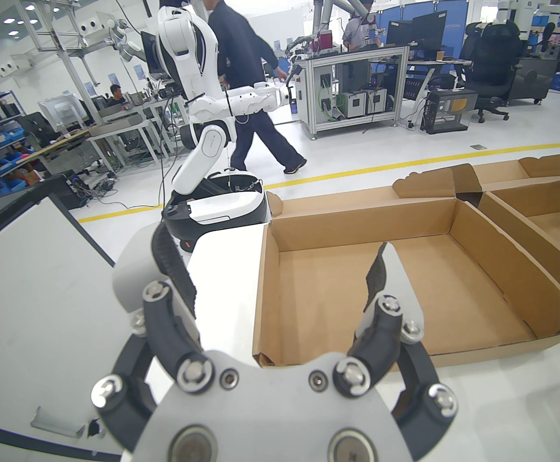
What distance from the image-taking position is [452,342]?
226 mm

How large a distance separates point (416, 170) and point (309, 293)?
2.121 m

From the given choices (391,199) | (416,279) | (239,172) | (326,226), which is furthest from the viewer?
(239,172)

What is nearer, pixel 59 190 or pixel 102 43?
pixel 59 190

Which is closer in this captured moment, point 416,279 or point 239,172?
point 416,279

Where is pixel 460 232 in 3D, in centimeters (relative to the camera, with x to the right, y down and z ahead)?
(30.1, -0.2, 32.1)

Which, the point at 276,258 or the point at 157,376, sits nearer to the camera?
the point at 157,376

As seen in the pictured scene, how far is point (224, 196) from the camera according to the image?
1.410 m

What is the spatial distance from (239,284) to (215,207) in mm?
1058

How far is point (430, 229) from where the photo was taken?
34.6 cm

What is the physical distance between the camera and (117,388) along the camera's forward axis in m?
0.062

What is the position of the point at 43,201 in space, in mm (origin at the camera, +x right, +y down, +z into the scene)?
(-428, -61, 361)

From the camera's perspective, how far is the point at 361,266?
1.084ft

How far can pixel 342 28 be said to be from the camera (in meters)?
2.779

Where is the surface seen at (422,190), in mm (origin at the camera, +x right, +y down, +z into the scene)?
(294, -85, 400)

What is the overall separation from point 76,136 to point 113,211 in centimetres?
144.5

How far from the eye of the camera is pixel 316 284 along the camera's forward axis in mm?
319

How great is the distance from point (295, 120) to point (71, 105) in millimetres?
3361

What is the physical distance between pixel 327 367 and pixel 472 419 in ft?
0.811

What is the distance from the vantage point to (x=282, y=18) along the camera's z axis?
3.943 m

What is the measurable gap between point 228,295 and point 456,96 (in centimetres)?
329.3

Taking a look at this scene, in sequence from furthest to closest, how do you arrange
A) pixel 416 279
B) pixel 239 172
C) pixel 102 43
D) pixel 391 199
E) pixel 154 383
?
pixel 102 43, pixel 239 172, pixel 391 199, pixel 416 279, pixel 154 383

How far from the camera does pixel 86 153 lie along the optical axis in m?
2.913
